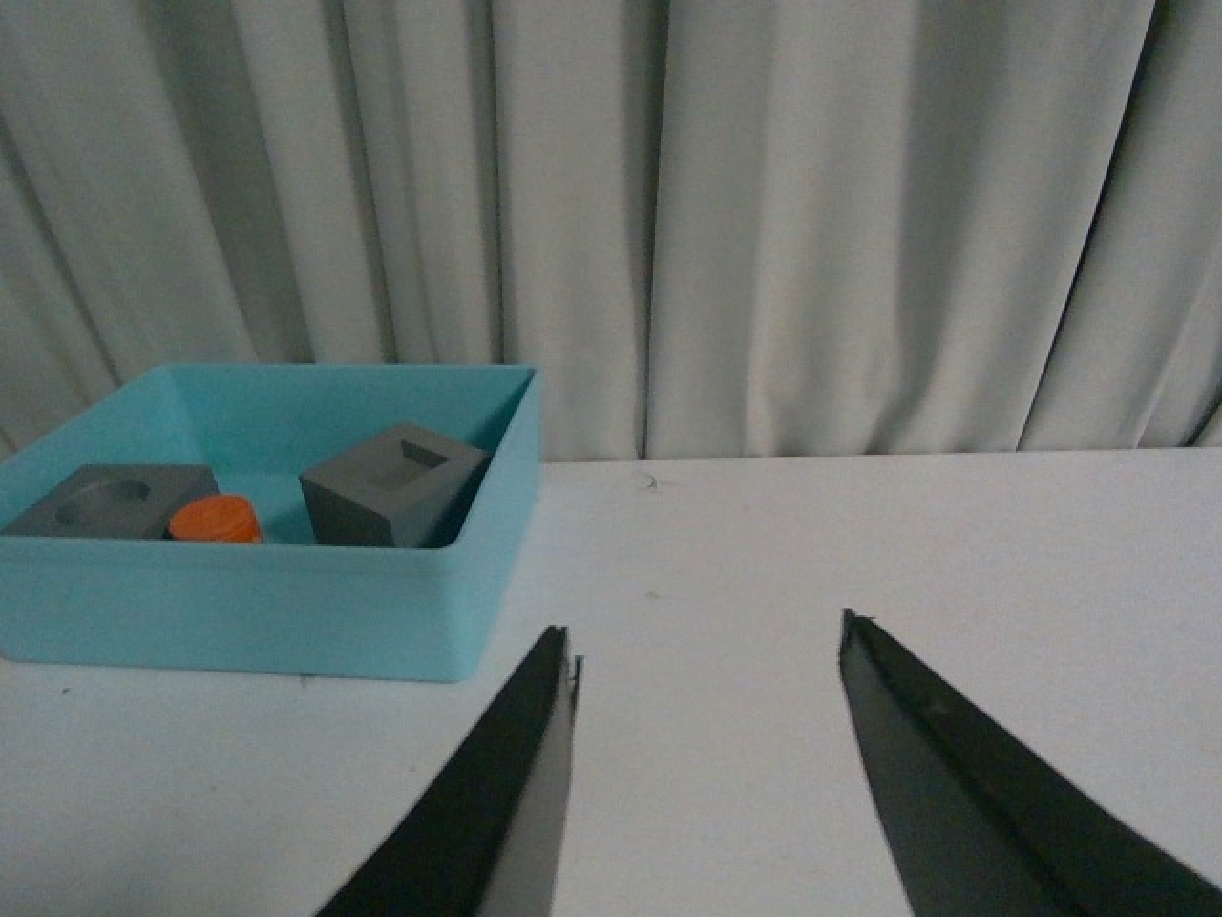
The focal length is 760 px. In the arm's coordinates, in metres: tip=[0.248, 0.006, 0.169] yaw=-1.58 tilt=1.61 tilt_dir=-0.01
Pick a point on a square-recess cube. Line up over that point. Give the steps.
Square-recess cube: pixel (401, 488)
Spot straight below the gripper: below the image
Offset right in the image ≈ -0.147 m
Offset up in the image ≈ 0.336 m
Image right, in the arm's axes = (cos(yaw), sin(yaw)) = (cos(-1.58), sin(-1.58)) = (-0.009, -1.000)
Image up, in the arm's axes = (-sin(yaw), cos(yaw)) = (1.000, -0.009)
Move = offset right · image right + offset up · image up = -0.147 · (-0.009, -1.000) + 0.336 · (1.000, -0.009) = (0.337, 0.144) m
Goal = tip + move = (0.248, 0.006) + (0.337, 0.144) = (0.585, 0.150) m
Length of the move = √(0.337² + 0.144²) = 0.366 m
Already lined up (within 0.02 m)? 0.366 ≥ 0.02, so no
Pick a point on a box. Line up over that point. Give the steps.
Box: pixel (417, 616)
Spot straight below the gripper: below the image
Offset right in the image ≈ -0.121 m
Offset up in the image ≈ 0.248 m
Image right, in the arm's axes = (cos(yaw), sin(yaw)) = (cos(-1.58), sin(-1.58)) = (-0.009, -1.000)
Image up, in the arm's axes = (-sin(yaw), cos(yaw)) = (1.000, -0.009)
Move = offset right · image right + offset up · image up = -0.121 · (-0.009, -1.000) + 0.248 · (1.000, -0.009) = (0.249, 0.119) m
Goal = tip + move = (0.248, 0.006) + (0.249, 0.119) = (0.497, 0.125) m
Length of the move = √(0.249² + 0.119²) = 0.276 m
Already lined up (within 0.02 m)? 0.276 ≥ 0.02, so no
